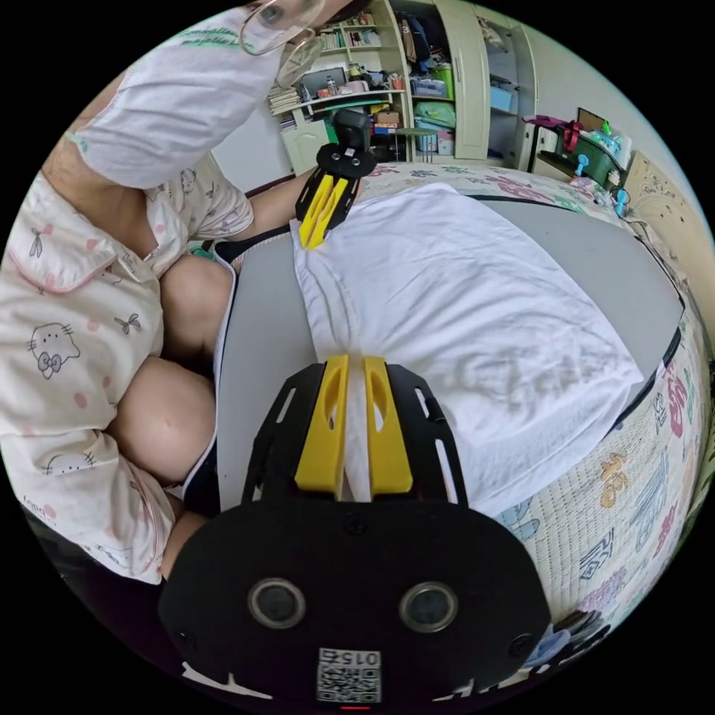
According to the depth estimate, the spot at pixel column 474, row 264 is 33 cm from the camera.
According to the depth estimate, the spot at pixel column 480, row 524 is 4 cm from the camera.
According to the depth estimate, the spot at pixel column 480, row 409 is 23 cm from the camera.
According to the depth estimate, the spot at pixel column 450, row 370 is 26 cm from the camera.
